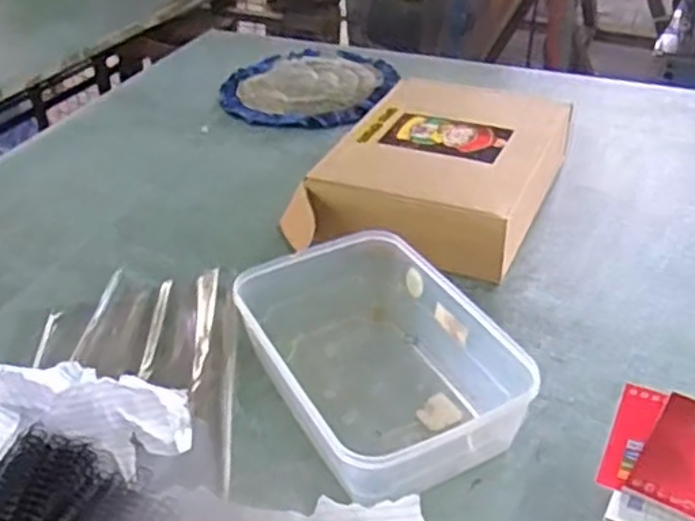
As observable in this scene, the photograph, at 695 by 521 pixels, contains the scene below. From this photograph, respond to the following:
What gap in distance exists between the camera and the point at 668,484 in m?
0.412

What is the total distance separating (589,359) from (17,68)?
1.733m

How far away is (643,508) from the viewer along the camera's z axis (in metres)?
0.407

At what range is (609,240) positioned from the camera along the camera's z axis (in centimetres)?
80.3

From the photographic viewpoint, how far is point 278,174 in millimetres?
954

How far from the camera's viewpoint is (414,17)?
182.8 centimetres

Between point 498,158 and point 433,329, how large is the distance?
9.25 inches

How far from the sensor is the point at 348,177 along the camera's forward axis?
78.2 centimetres

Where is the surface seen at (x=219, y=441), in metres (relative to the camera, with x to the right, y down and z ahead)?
(-0.097, 0.138, 0.604)

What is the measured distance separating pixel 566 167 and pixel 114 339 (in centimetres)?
53.8

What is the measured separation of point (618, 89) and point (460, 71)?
0.227 m

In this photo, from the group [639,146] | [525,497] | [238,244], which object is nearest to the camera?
[525,497]

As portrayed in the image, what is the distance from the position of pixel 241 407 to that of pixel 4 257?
339 mm

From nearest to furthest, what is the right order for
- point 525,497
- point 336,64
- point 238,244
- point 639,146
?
point 525,497, point 238,244, point 639,146, point 336,64

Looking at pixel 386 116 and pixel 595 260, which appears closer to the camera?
pixel 595 260

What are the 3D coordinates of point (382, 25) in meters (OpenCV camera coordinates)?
(0.083, -0.551, 1.852)

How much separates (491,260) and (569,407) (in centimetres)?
16.9

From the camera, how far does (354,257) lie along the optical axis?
71.0 centimetres

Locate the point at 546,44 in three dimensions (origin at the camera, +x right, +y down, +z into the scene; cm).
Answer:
(51.8, -56.4, 207.2)

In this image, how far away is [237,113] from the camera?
1114mm

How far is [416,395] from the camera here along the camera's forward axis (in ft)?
2.100

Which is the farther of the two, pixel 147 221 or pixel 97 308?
pixel 147 221

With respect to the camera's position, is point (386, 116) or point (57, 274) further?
point (386, 116)
